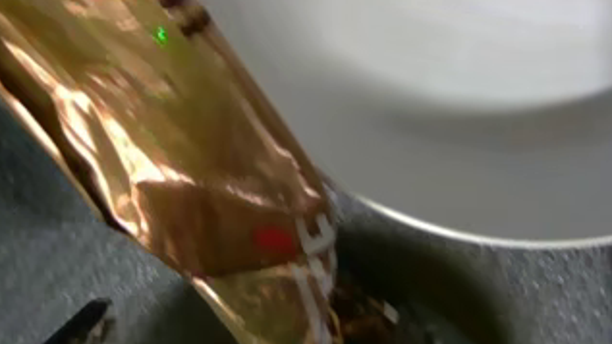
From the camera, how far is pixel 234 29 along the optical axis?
9.5cm

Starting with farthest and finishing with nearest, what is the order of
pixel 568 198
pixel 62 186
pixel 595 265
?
pixel 595 265 → pixel 568 198 → pixel 62 186

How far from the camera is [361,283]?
0.133 meters

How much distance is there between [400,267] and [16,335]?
0.249ft

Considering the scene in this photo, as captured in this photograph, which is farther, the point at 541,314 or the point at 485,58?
the point at 541,314

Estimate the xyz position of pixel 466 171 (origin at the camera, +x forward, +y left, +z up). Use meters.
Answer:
(0.120, -0.030, 0.000)

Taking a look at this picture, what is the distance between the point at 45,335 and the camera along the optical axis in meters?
0.115

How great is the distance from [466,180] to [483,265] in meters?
0.032

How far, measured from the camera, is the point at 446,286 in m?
0.142

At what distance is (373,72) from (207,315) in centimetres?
5.7

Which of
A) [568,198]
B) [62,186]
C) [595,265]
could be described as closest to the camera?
[62,186]

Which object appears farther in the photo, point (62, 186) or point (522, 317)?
point (522, 317)

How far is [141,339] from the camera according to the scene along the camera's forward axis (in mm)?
122

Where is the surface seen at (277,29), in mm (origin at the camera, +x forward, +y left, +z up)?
(98, 5, 23)

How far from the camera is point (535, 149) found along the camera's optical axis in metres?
0.125

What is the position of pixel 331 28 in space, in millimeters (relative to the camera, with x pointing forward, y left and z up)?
(102, -4, 24)

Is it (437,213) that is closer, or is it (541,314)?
(437,213)

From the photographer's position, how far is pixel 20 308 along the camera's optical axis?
111 millimetres

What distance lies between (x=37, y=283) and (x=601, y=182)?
0.357ft

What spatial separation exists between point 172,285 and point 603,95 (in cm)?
9.2

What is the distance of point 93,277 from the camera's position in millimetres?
113

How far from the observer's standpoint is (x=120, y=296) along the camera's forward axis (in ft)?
0.382
